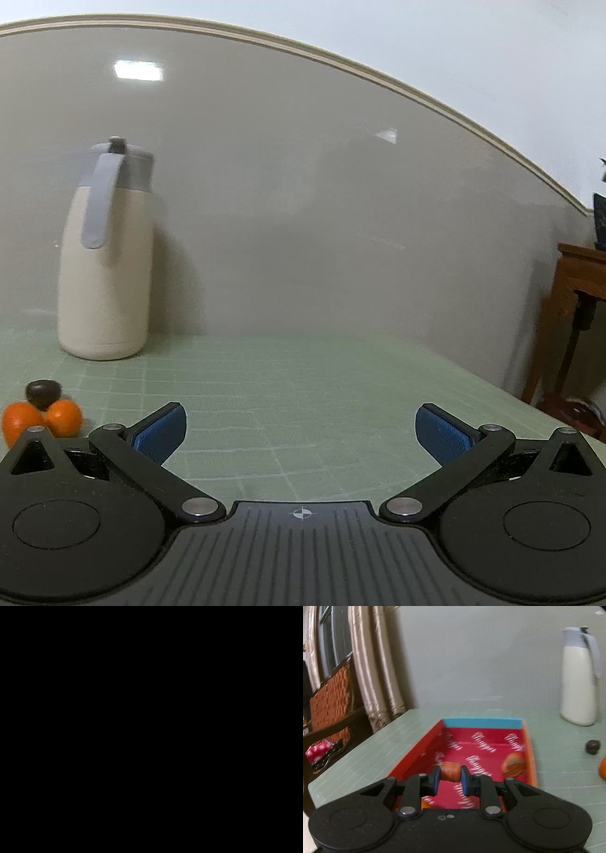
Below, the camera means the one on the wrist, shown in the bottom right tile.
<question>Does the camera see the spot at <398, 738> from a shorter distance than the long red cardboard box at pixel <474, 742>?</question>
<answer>no</answer>
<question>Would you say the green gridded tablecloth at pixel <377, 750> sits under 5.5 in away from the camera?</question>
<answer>no</answer>
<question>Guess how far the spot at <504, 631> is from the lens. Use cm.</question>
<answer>about 38.0 cm</answer>
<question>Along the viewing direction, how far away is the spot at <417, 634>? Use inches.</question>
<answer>about 19.7 in</answer>
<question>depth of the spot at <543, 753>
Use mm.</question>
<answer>about 235 mm</answer>
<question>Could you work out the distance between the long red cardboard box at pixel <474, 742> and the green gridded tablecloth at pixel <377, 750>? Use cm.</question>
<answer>about 24.8 cm</answer>
